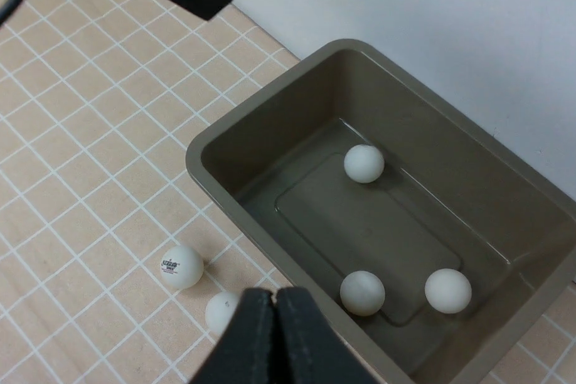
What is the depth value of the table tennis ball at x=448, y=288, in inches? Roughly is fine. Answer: 20
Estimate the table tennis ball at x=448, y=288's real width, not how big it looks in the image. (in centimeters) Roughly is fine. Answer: 4
